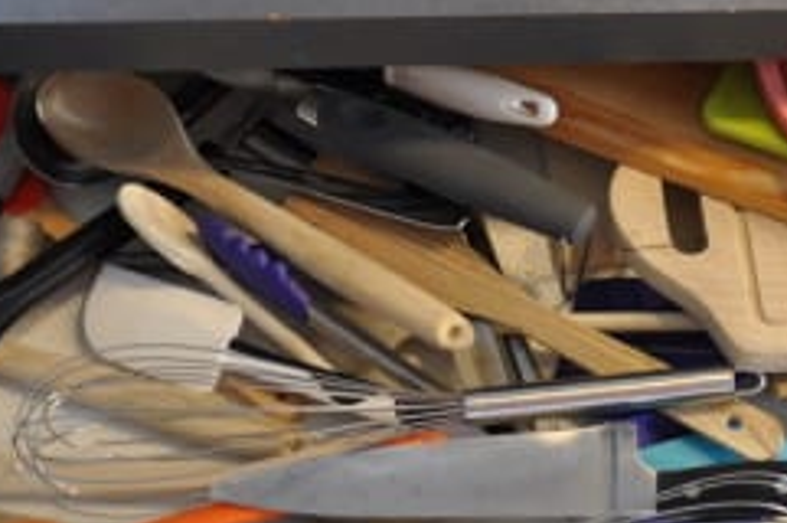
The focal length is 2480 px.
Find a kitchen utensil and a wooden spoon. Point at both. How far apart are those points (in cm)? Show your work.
Kitchen utensil: pixel (269, 423), depth ≈ 109.9 cm
Wooden spoon: pixel (177, 165), depth ≈ 112.4 cm
Offset in the image plane ≈ 12.2 cm
Depth offset = 112.4 - 109.9 = 2.5 cm
Straight-line distance = √(offset in the image plane² + depth offset²) = √(12.2² + 2.5²) = 12.5 cm
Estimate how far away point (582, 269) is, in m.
1.141
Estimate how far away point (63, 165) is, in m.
1.132
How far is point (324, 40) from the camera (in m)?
1.027
